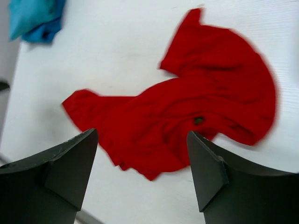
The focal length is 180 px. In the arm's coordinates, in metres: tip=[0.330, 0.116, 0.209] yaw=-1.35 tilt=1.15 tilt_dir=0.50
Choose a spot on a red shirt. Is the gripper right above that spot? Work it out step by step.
Red shirt: at (187, 117)
Spot straight below the gripper: (206, 142)
Error right in the picture ~ -0.024 m
Error up in the picture ~ 0.042 m
Picture right, in the arm's axes = (cos(yaw), sin(yaw)) = (cos(-1.35), sin(-1.35)) = (0.219, -0.976)
Picture up, in the arm's axes = (-sin(yaw), cos(yaw)) = (0.976, 0.219)
Move = error right * picture right + error up * picture up = -0.024 * (0.219, -0.976) + 0.042 * (0.976, 0.219) = (0.036, 0.033) m
New position = tip + move = (0.330, 0.116) + (0.036, 0.033) = (0.366, 0.149) m
Distance to move = sqrt(0.036**2 + 0.033**2) = 0.049 m
Lined up (within 0.02 m)? 0.049 >= 0.02, so no
